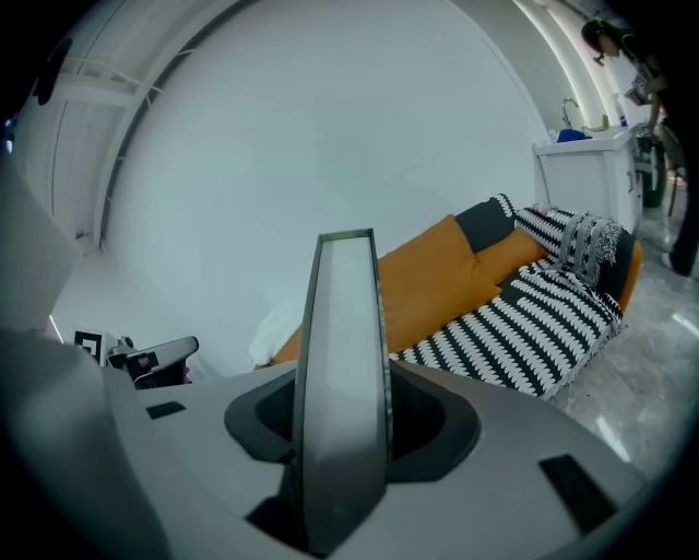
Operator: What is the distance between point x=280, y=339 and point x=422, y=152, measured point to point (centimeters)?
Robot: 107.9cm
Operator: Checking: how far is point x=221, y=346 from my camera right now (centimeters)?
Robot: 111.0cm
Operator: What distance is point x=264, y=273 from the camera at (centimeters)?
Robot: 85.8cm
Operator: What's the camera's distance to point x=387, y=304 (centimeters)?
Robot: 62.3cm
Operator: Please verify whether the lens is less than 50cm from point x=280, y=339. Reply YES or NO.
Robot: NO
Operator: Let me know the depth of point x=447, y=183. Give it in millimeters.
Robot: 636mm
